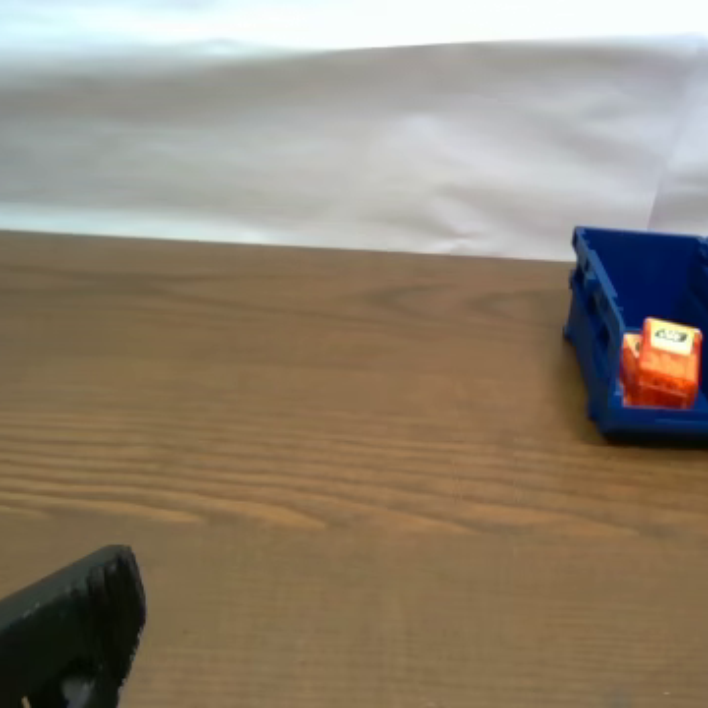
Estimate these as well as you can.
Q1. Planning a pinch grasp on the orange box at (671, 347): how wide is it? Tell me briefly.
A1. I'd estimate 3.6 centimeters.

